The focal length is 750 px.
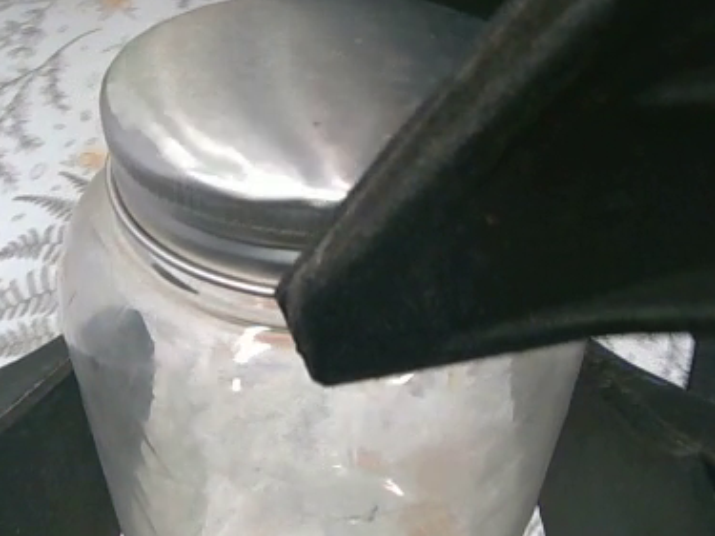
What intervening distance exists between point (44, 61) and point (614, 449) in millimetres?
432

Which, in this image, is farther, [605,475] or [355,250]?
[605,475]

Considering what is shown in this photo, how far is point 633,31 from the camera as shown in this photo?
5.2 cm

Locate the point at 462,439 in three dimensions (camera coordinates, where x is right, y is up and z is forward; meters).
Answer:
(0.012, -0.019, 0.084)

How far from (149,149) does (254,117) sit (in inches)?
0.43

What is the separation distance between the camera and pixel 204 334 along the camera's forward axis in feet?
0.27

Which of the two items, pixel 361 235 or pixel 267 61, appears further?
pixel 267 61

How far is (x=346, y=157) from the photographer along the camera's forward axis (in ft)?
0.24

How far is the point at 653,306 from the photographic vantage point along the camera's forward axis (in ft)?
0.22

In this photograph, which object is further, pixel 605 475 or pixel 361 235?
pixel 605 475

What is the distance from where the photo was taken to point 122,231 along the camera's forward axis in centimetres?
8.2

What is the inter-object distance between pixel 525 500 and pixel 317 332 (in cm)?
5.5

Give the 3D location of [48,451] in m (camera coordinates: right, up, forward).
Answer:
(-0.040, -0.024, 0.098)

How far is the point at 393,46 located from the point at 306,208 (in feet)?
0.10

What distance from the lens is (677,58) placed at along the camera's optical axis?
0.05 m

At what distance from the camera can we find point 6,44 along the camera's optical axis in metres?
0.44

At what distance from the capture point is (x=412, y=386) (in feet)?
0.25
